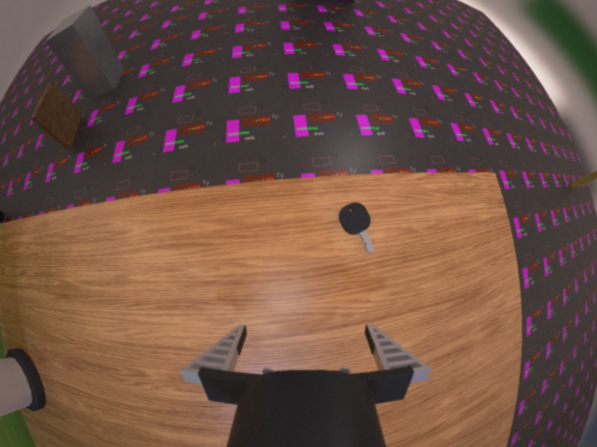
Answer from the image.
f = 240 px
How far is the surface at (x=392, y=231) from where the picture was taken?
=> around 20.8 cm
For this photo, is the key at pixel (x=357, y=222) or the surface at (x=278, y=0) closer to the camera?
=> the key at pixel (x=357, y=222)
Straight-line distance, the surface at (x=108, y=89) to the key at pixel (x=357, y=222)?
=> around 212.9 cm
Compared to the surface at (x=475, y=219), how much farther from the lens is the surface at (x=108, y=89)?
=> around 102.8 cm
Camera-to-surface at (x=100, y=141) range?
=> around 117.6 cm
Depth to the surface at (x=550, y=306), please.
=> around 113.4 cm
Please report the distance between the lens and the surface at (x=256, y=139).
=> around 123.9 cm
